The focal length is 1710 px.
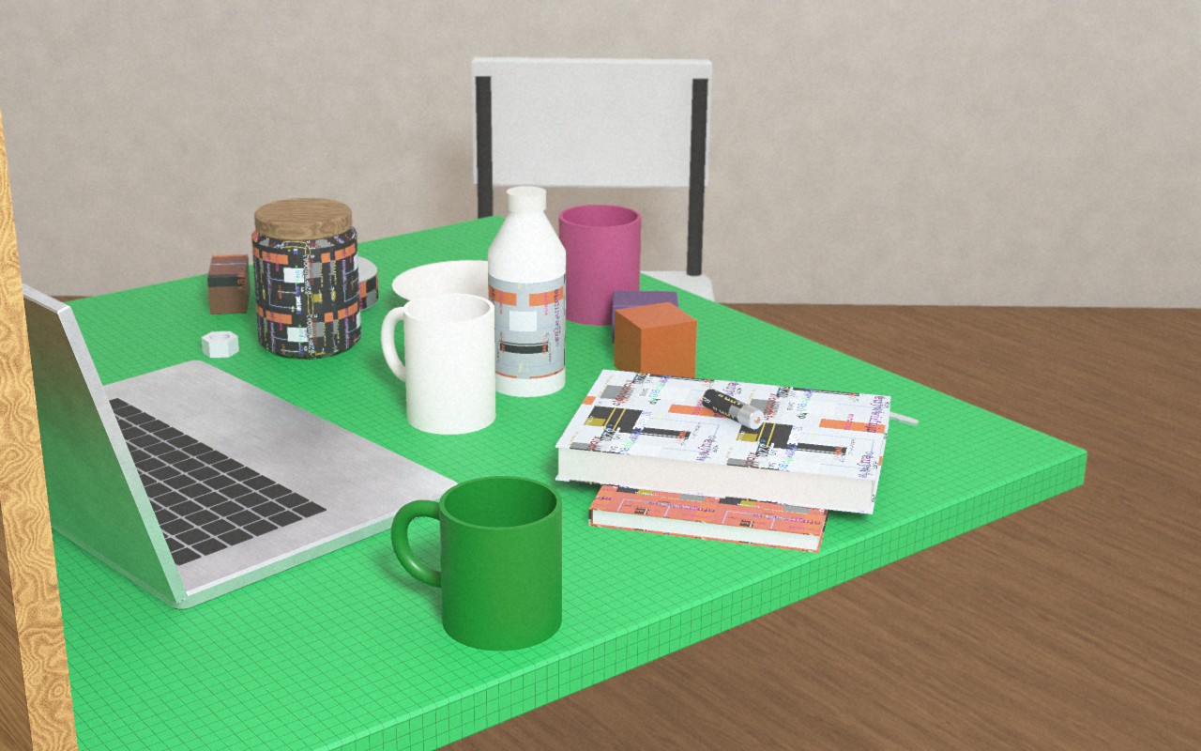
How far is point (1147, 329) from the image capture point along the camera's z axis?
421.9 cm

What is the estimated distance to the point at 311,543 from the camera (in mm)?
1075

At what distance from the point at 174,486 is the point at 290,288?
27.3cm

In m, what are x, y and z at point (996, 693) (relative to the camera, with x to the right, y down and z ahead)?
(0.619, 0.496, 2.666)

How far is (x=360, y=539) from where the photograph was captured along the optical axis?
1102 millimetres

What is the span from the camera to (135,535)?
1.000 meters

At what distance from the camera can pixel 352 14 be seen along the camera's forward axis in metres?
4.108

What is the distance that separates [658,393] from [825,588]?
21.1 cm

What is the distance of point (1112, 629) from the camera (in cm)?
285.3

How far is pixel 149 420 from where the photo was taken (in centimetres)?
125.2

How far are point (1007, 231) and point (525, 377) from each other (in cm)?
318.5

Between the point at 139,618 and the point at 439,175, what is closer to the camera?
the point at 139,618

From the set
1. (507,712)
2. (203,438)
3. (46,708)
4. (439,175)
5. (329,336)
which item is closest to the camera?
(46,708)

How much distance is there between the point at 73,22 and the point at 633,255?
119.38 inches

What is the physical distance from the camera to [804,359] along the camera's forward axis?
1418 mm

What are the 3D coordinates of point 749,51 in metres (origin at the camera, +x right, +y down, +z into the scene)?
(0.360, -0.785, 4.137)

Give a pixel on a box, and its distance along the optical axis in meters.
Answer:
[229,283], 1.495 meters

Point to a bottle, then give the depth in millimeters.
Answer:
(527, 298), 1305 millimeters

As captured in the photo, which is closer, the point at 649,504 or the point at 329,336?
the point at 649,504
